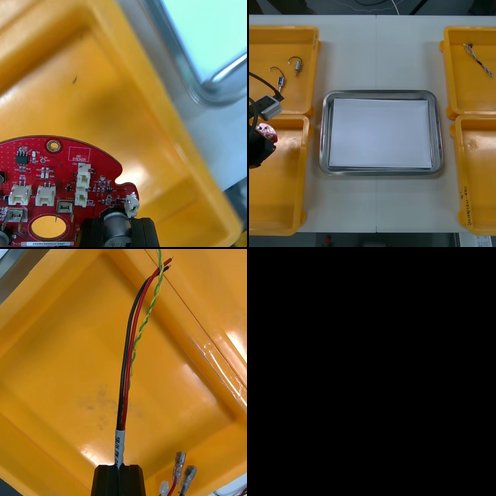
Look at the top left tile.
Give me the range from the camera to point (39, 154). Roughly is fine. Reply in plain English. About 9 cm.
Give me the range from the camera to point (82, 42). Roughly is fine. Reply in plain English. About 20 cm.
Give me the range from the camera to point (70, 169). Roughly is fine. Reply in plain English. About 10 cm.
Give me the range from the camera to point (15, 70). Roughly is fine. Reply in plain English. About 17 cm.
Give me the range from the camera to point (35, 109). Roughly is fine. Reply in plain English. About 21 cm.
